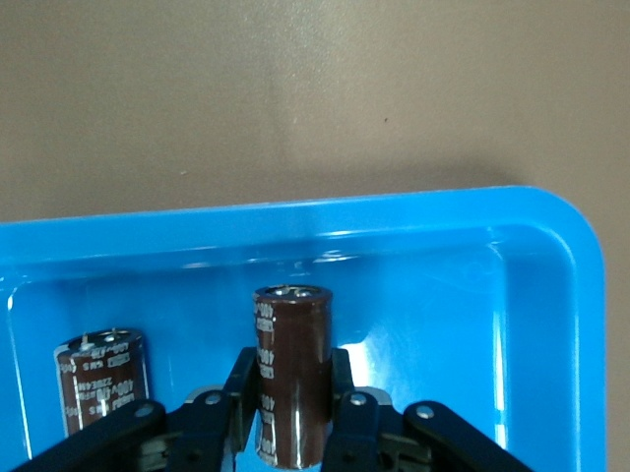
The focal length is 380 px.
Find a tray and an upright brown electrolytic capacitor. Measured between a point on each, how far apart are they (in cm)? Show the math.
Tray: pixel (550, 324), depth ≈ 15.8 cm
Upright brown electrolytic capacitor: pixel (291, 328), depth ≈ 12.9 cm
Offset in the image plane ≈ 10.6 cm
Depth offset = 15.8 − 12.9 = 2.9 cm
Straight-line distance = √(offset in the image plane² + depth offset²) = √(10.6² + 2.9²) = 11.0 cm
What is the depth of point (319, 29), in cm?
16.1
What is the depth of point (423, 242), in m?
0.158
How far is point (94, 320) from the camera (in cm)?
15.8
